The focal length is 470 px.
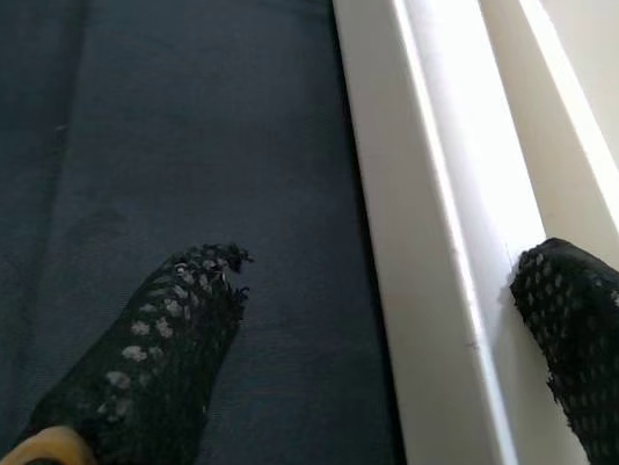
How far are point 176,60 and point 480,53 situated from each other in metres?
0.101

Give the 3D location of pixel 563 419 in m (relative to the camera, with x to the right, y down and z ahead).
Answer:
(0.046, 0.034, 0.083)

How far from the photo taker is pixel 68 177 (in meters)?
0.132

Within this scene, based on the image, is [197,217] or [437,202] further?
[197,217]

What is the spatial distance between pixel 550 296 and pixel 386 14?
0.263ft

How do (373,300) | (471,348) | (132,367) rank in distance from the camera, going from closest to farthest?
(132,367), (471,348), (373,300)

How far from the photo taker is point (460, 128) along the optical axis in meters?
0.104

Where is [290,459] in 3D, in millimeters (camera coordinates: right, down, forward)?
(-4, 52, 108)

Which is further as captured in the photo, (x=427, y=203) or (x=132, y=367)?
(x=427, y=203)

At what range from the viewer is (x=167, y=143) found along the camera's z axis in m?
0.147

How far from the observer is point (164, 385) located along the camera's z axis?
0.064 m

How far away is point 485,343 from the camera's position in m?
0.085

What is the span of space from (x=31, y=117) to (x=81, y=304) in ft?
0.194

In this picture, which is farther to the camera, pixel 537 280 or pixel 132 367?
pixel 537 280

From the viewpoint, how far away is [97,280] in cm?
12.1

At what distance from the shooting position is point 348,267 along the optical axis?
0.140 m

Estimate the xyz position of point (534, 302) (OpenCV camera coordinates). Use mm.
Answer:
(43, 13, 87)

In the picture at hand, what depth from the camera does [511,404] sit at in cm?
8.1

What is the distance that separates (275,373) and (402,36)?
0.288 ft

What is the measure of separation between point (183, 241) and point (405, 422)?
0.244 ft

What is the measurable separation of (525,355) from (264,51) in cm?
14.1

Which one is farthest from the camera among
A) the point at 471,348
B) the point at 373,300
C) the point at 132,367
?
the point at 373,300

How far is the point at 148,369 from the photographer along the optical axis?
6.3cm
